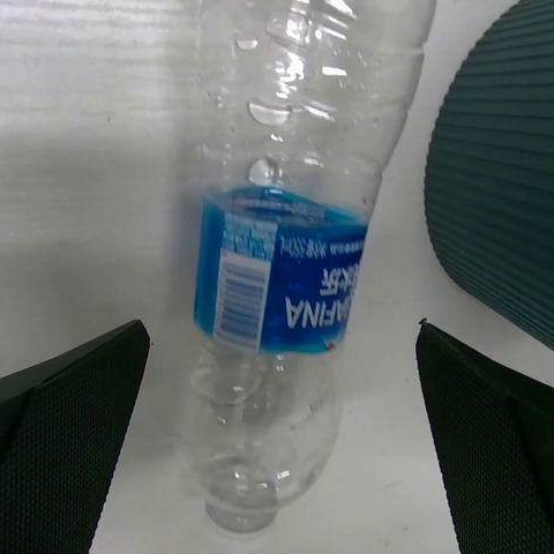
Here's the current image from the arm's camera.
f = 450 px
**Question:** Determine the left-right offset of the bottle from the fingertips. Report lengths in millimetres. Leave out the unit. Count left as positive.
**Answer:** -9

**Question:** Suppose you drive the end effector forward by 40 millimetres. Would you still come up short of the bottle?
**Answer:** Yes.

